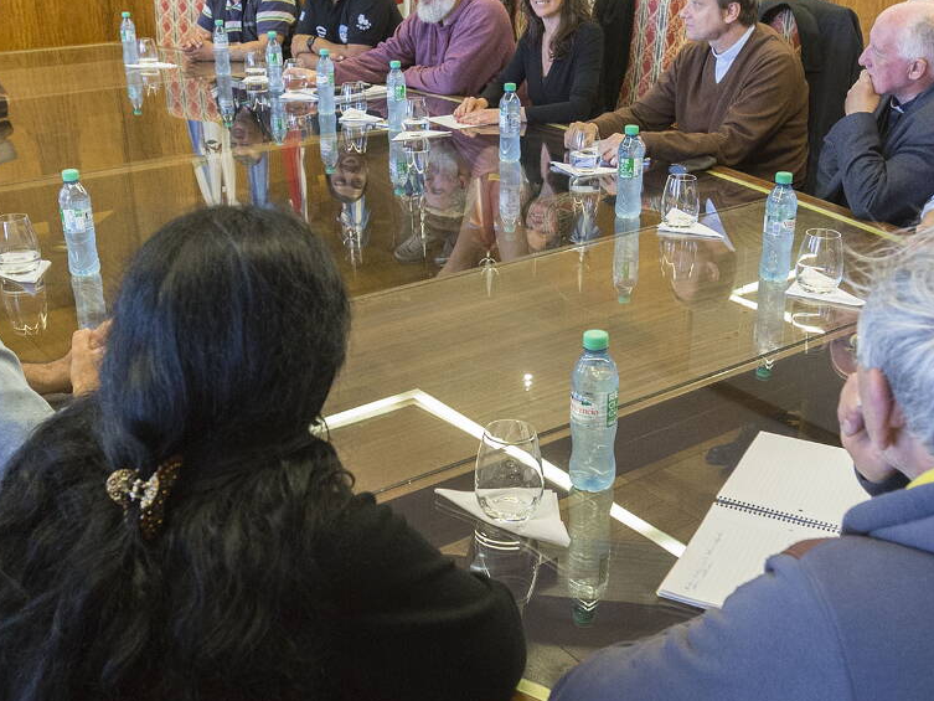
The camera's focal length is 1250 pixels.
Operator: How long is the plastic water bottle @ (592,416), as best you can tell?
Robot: About 0.24 m.
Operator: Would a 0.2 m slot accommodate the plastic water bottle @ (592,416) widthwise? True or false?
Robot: True.
